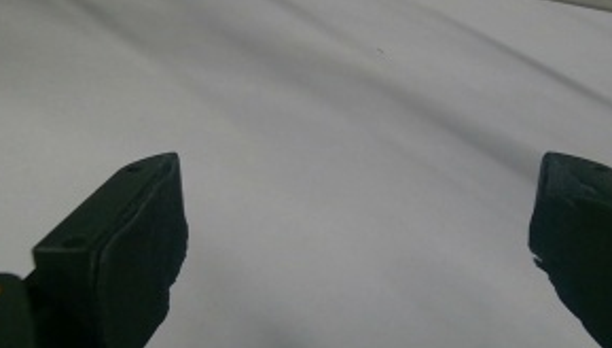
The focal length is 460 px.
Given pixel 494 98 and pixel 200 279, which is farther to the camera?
pixel 494 98

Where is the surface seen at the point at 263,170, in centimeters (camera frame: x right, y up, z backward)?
(-1.7, 0.1, -18.3)

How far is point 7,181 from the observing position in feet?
0.523

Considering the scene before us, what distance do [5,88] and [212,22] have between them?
0.342ft

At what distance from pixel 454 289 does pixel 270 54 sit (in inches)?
5.70

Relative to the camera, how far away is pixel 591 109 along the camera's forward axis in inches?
10.02

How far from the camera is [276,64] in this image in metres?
0.231

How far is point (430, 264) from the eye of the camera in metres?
0.167

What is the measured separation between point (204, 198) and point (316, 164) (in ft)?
0.157

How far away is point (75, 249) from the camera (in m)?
0.063

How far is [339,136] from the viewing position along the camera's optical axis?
203 millimetres

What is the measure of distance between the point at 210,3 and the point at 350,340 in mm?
200

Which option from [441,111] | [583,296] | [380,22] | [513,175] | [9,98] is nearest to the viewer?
[583,296]

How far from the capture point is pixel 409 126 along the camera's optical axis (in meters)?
0.217

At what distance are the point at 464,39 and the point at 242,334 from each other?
0.750 feet

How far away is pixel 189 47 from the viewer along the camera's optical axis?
8.98 inches

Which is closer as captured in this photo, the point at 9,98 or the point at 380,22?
the point at 9,98

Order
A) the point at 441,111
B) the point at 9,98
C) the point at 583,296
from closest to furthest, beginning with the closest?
the point at 583,296
the point at 9,98
the point at 441,111

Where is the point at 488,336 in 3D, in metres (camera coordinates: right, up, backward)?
(0.060, -0.053, -0.152)

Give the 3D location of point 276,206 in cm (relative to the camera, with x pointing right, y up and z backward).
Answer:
(-1.1, -1.2, -17.2)

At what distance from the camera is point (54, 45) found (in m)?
0.211

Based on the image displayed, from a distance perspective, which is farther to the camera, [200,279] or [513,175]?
[513,175]

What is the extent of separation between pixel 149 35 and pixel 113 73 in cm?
3.5
